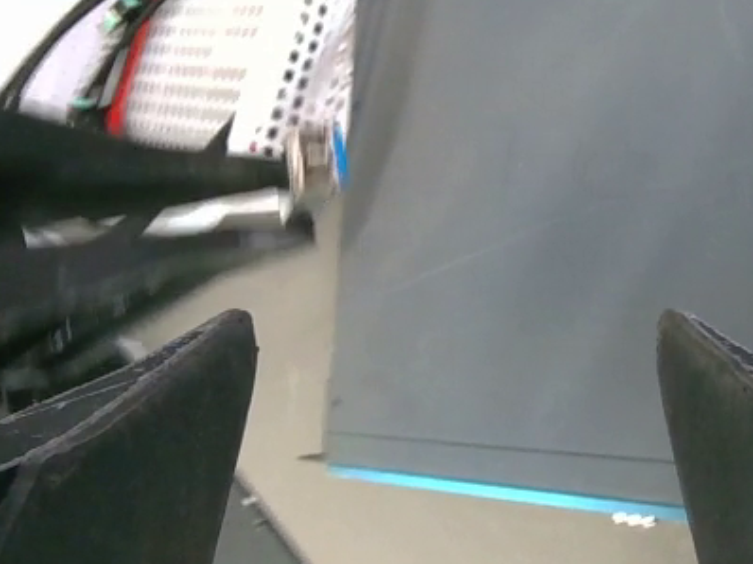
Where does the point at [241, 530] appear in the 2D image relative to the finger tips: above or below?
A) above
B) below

B)

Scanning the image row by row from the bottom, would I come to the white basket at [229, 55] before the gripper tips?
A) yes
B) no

B)

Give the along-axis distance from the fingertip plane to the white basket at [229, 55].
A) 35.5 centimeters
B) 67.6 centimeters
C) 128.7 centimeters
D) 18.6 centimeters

A)

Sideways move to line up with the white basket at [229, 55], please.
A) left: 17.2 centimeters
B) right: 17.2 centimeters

A)

